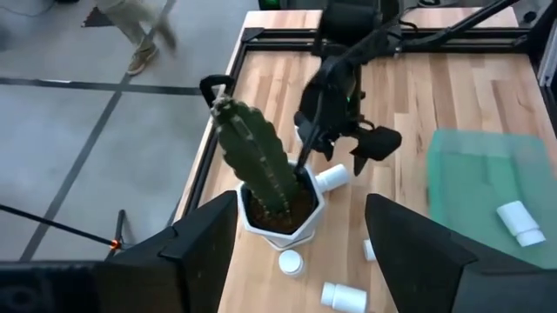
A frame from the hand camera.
The remaining forward travel before the fingers are even with the white bottle located at column 291, row 261 is two hundred eighty millimetres.
Along the tool axis, the tall green cactus sits beyond the tool tip by one hundred eighty-five millimetres.
Looking through the wrist camera, the vertical separation between the gripper's forward line and the white bottle located at column 291, row 261 is two hundred sixty millimetres down.
The side of the gripper that the tall green cactus is on is the left.
